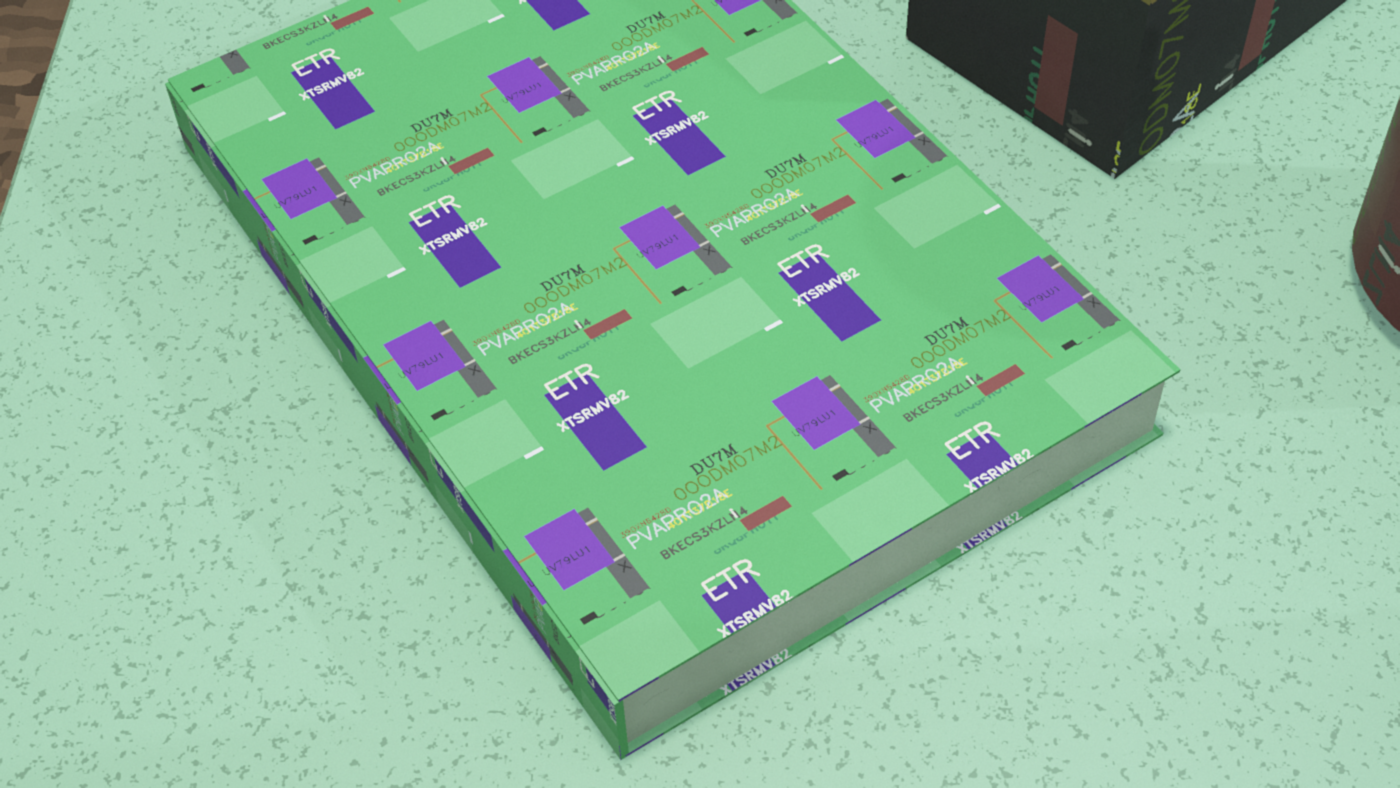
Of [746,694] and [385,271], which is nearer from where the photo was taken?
[746,694]

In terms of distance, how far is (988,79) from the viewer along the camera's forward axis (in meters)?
0.507

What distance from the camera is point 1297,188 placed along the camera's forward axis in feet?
1.604

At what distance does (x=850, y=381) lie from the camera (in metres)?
0.425

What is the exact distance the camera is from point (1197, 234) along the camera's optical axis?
0.480m

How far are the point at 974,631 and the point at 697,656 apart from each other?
0.062m

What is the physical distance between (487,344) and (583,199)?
0.047m

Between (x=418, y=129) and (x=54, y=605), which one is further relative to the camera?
(x=418, y=129)

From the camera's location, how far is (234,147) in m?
0.473

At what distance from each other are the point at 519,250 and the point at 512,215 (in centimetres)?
1.1

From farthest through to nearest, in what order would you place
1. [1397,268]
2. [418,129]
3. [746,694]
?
[418,129] > [1397,268] > [746,694]

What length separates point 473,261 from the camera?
44.9 centimetres

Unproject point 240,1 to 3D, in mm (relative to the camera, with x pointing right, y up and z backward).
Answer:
(-125, 107, -541)

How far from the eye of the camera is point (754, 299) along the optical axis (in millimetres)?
440

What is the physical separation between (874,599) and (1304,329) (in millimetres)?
127

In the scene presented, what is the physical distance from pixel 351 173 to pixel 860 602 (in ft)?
0.518

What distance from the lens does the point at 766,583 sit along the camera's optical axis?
0.394 meters

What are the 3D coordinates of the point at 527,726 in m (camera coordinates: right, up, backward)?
(-0.035, -0.067, -0.403)

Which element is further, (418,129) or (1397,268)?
(418,129)

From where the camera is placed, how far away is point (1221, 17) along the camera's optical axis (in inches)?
18.84

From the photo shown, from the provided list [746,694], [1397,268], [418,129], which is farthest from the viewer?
[418,129]

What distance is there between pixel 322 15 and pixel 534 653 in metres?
0.184

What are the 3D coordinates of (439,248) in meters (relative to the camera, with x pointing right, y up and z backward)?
(-0.059, 0.033, -0.452)
